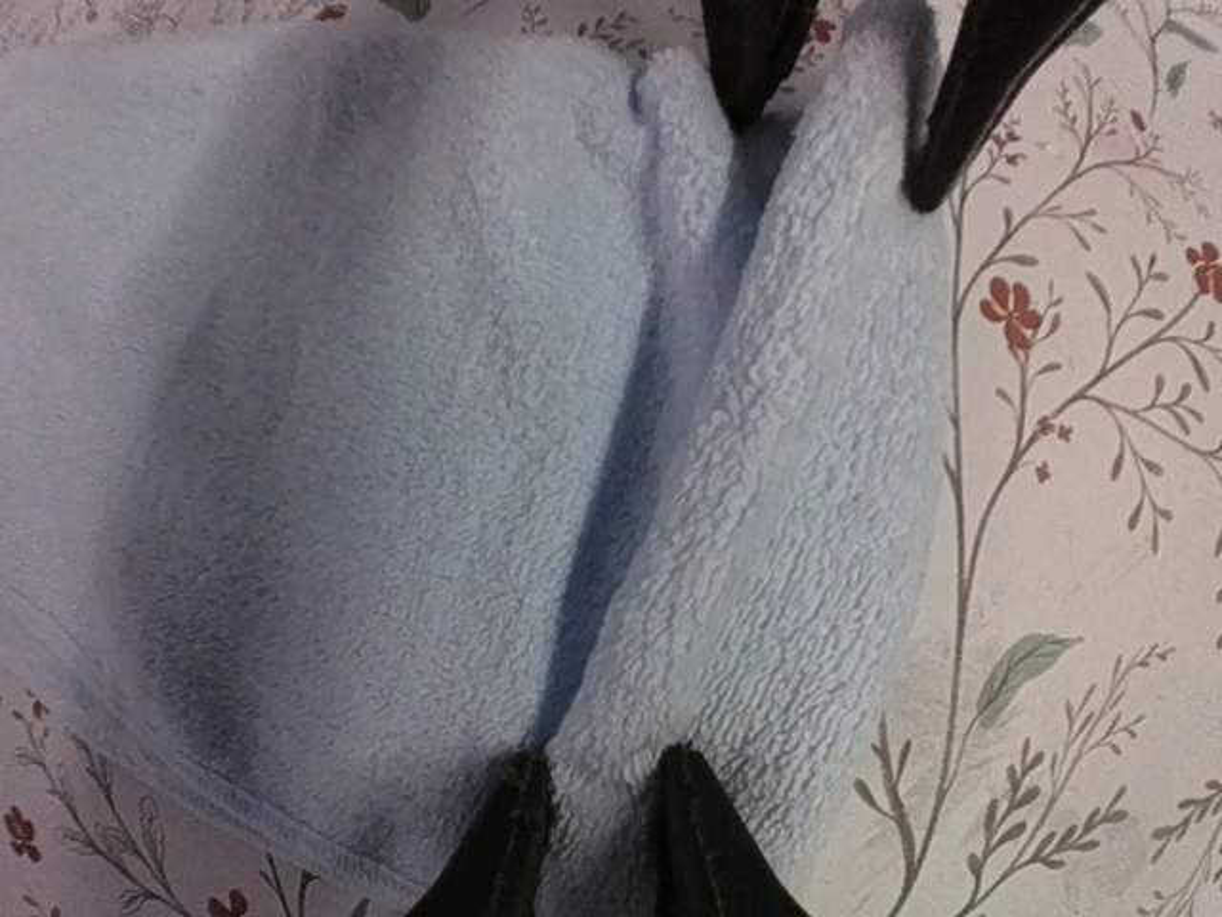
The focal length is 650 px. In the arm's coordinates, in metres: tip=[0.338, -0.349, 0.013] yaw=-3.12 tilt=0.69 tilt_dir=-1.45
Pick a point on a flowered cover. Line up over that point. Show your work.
Flowered cover: pixel (1041, 768)
Spot straight below the gripper: (607, 778)
Error right in the image ≈ 0.082 m
Error up in the image ≈ -0.008 m
Image right, in the arm's axes = (cos(yaw), sin(yaw)) = (cos(-3.12), sin(-3.12)) = (-1.000, -0.022)
Image up, in the arm's axes = (-sin(yaw), cos(yaw)) = (0.022, -1.000)
Move = error right * image right + error up * image up = 0.082 * (-1.000, -0.022) + (-0.008) * (0.022, -1.000) = (-0.082, 0.006) m
Target = tip + move = (0.338, -0.349) + (-0.082, 0.006) = (0.256, -0.343) m
Distance to move = sqrt((-0.082)^2 + 0.006^2) = 0.082 m
Already lined up (within 0.02 m)? 0.082 >= 0.02, so no
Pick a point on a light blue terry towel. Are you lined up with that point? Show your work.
Light blue terry towel: pixel (472, 409)
Spot straight below the gripper: (607, 778)
Error right in the image ≈ -0.023 m
Error up in the image ≈ 0.061 m
Image right, in the arm's axes = (cos(yaw), sin(yaw)) = (cos(-3.12), sin(-3.12)) = (-1.000, -0.022)
Image up, in the arm's axes = (-sin(yaw), cos(yaw)) = (0.022, -1.000)
Move = error right * image right + error up * image up = -0.023 * (-1.000, -0.022) + 0.061 * (0.022, -1.000) = (0.024, -0.060) m
Target = tip + move = (0.338, -0.349) + (0.024, -0.060) = (0.362, -0.409) m
Distance to move = sqrt(0.024^2 + (-0.060)^2) = 0.065 m
Lined up (within 0.02 m)? 0.065 >= 0.02, so no
